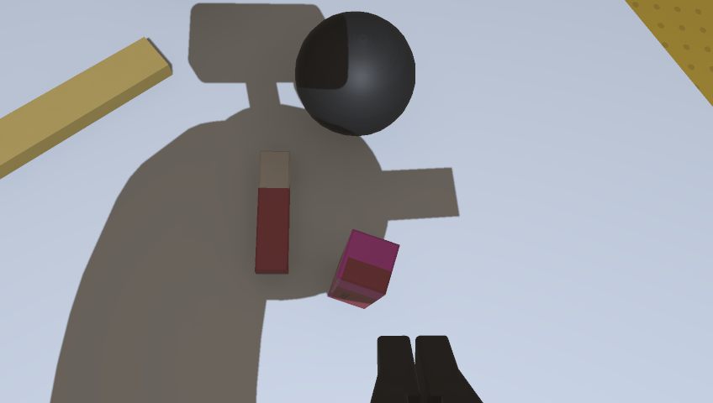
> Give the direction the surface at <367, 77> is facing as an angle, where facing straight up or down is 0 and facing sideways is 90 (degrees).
roughly 37°
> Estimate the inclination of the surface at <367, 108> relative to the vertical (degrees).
roughly 27°
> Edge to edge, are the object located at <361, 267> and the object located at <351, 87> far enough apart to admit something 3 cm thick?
yes
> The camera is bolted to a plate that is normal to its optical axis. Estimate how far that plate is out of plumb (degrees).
roughly 71°
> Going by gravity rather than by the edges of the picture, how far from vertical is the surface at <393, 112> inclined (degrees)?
roughly 12°
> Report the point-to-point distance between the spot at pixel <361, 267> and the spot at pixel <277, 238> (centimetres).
roughly 6 cm
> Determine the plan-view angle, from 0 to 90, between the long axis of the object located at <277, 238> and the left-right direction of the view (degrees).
roughly 88°
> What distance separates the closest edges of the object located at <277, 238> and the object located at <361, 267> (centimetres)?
roughly 2 cm
